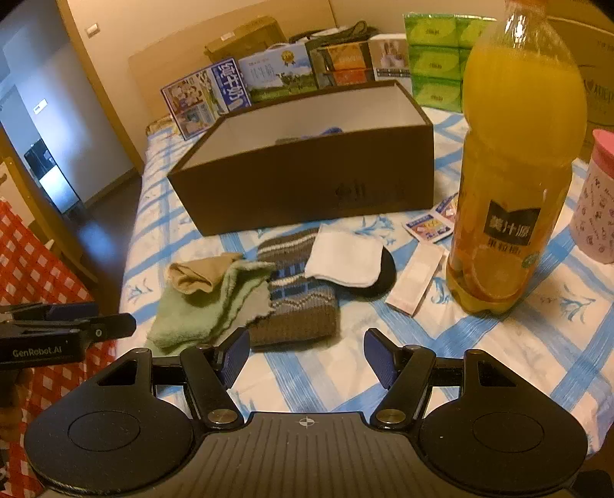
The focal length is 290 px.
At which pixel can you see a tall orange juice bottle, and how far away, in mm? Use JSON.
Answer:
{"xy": [514, 161], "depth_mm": 126}

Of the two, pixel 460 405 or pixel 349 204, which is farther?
pixel 349 204

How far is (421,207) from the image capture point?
0.34 m

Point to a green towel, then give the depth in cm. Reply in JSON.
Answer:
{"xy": [200, 306], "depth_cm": 28.8}

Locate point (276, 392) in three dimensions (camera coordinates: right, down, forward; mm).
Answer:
(-26, 113, 233)

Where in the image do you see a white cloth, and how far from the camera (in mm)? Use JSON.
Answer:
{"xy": [345, 257], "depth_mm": 289}

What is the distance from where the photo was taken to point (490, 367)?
7.7 cm

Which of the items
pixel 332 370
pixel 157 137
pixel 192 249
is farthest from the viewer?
pixel 157 137

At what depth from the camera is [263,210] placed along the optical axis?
1.224 feet

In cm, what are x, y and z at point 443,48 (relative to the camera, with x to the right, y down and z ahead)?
(30.6, -48.3, 45.3)

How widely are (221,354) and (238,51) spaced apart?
64.50 inches

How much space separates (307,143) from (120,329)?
0.26 meters

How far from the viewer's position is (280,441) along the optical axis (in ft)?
0.17

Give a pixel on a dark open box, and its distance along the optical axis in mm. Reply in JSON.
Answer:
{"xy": [307, 184], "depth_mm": 336}

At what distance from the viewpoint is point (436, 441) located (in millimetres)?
50

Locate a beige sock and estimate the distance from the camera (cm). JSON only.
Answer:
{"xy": [195, 276], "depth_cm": 28.9}

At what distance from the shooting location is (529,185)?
0.421 feet

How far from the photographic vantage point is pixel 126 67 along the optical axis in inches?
45.06

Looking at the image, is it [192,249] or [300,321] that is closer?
[300,321]

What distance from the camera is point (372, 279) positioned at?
0.26 meters

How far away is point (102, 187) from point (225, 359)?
10.783 ft

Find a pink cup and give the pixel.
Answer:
(595, 199)

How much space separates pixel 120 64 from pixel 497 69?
191.2 centimetres
